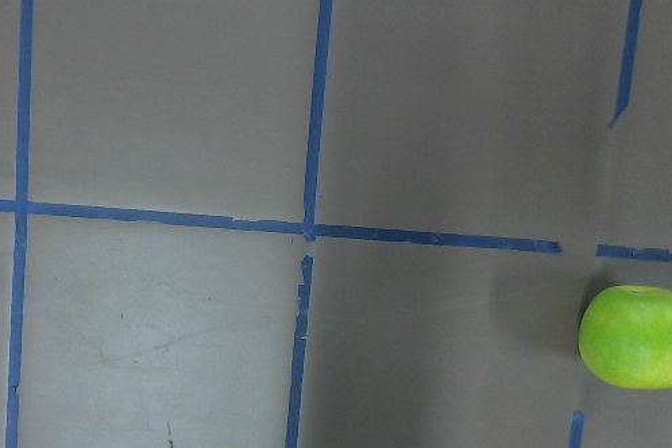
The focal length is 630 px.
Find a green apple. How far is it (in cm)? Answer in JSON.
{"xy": [636, 325], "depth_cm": 45.7}
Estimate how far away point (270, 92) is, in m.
0.505
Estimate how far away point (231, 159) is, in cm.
51.2
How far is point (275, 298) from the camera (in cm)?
52.3
